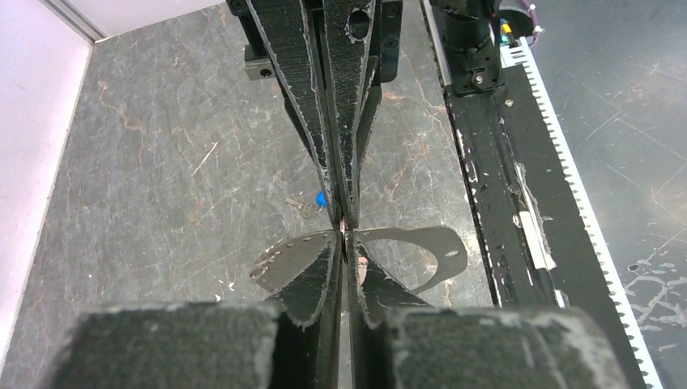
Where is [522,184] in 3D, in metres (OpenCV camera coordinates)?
(0.216, -0.014, 0.434)

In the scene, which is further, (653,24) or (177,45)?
(177,45)

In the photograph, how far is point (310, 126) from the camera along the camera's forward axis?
13.4cm

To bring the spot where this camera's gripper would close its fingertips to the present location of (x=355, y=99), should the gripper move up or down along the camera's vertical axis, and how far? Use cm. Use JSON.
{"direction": "up", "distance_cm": 5.4}

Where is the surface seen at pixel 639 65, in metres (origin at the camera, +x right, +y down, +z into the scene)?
(0.383, -0.172, 0.458)

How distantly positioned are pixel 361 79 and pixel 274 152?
0.43m

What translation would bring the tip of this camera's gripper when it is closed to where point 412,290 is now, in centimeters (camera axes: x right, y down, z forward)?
(7.9, 9.6, 27.2)

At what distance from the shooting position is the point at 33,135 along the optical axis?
25.34 inches

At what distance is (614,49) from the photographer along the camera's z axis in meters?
0.47

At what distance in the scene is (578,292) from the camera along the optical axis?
376mm

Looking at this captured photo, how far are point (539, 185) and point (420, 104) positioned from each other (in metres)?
0.20

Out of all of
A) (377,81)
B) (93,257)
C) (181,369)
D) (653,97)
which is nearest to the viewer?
(181,369)

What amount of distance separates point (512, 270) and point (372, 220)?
0.18m

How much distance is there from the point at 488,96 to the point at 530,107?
56 mm

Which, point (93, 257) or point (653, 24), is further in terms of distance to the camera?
point (93, 257)

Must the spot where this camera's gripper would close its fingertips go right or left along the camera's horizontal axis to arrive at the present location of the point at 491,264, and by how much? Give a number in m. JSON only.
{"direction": "right", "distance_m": 0.169}

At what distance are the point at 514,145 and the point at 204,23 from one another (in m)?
0.64

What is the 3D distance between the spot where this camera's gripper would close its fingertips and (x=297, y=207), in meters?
0.36

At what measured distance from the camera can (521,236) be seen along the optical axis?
0.41 meters

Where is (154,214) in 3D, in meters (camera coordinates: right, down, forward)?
(-0.310, 0.030, 0.554)

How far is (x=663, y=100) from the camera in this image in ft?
1.42

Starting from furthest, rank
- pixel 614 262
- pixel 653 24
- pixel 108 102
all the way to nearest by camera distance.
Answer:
pixel 108 102
pixel 653 24
pixel 614 262

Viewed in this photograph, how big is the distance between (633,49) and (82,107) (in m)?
0.95

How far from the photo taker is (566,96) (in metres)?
0.47

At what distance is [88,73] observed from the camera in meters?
0.74

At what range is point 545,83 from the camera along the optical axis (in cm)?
48.1

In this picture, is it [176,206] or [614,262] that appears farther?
[176,206]
